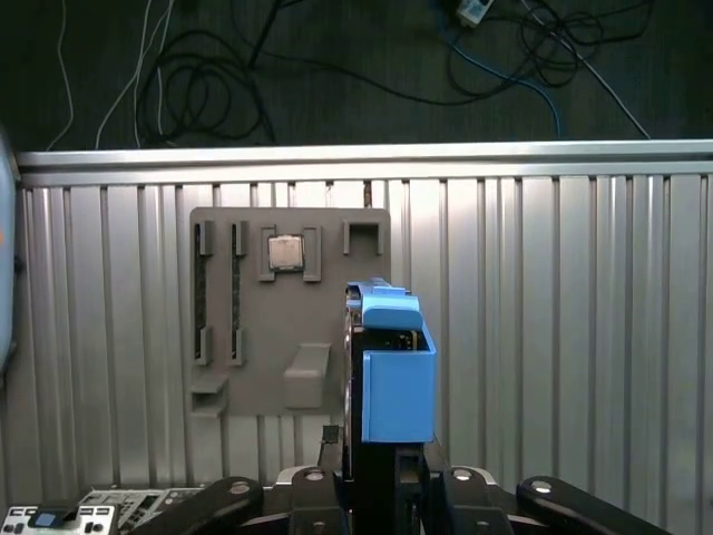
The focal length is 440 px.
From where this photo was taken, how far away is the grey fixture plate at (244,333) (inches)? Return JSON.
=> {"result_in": 17.7}
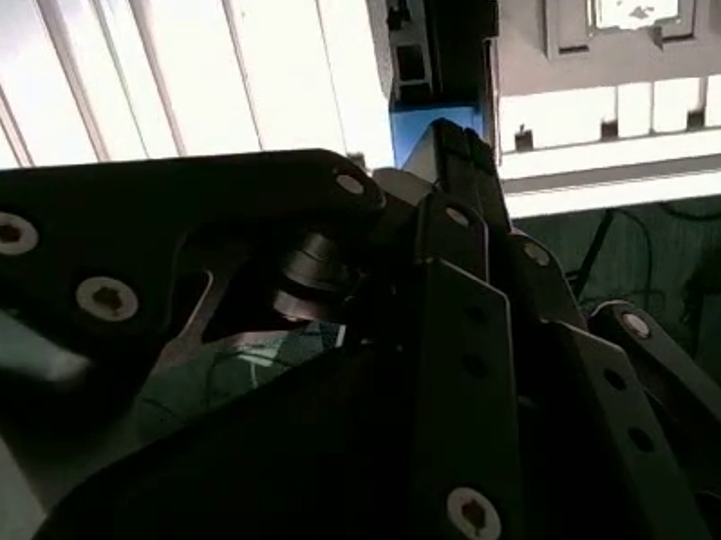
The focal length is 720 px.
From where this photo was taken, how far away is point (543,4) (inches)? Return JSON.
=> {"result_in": 11.1}
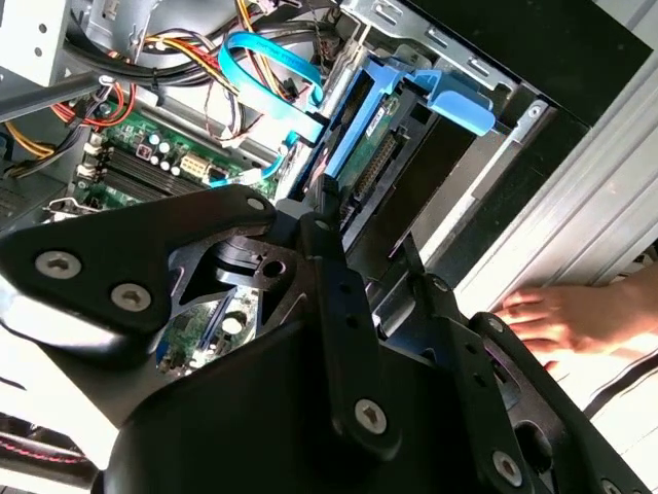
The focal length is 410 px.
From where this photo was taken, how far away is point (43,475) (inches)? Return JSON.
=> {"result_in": 12.0}
